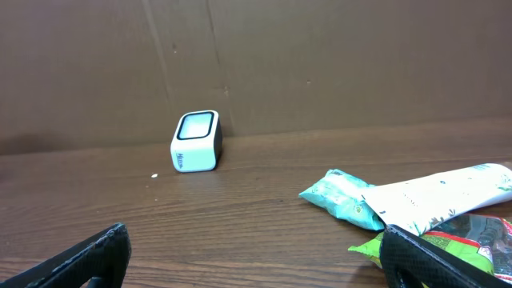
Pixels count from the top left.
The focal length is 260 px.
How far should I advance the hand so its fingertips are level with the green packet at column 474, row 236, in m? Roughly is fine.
0.12m
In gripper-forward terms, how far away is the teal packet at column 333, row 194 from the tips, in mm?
218mm
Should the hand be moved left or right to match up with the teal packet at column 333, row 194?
right
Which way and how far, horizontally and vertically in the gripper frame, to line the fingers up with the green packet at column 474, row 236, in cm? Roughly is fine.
22cm to the right, 12cm down
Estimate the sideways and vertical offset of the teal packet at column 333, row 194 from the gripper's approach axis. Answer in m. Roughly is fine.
0.11m to the right, 0.14m down
